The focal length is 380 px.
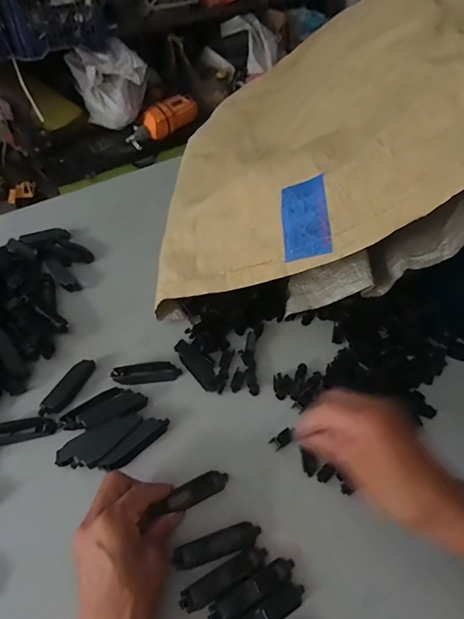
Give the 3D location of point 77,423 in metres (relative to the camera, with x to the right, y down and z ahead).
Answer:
(-0.156, 0.115, 0.384)

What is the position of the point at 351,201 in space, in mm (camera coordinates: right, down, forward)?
(120, -110, 386)

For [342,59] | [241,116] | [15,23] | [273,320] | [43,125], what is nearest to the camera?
[273,320]

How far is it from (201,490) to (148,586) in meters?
0.096

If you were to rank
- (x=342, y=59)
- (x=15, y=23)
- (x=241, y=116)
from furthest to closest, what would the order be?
(x=15, y=23)
(x=241, y=116)
(x=342, y=59)

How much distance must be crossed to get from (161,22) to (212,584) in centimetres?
199.7

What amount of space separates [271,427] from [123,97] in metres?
1.604

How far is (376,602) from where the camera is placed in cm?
30.6

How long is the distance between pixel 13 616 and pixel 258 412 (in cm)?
26.7

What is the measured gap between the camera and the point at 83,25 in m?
1.350

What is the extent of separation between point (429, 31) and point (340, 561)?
1.836ft

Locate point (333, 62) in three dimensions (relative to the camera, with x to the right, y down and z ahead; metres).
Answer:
(0.161, -0.392, 0.605)

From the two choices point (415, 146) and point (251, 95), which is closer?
point (415, 146)

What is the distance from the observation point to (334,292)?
46.6cm

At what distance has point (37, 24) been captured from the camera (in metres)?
1.274

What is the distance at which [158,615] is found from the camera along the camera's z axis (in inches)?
11.35

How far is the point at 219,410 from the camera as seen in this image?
412mm

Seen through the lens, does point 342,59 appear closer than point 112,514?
No

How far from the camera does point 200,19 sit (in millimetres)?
1702

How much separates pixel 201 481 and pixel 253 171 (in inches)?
14.06

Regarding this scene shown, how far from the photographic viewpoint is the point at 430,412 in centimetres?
40.7

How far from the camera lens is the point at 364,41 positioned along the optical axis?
0.557 metres
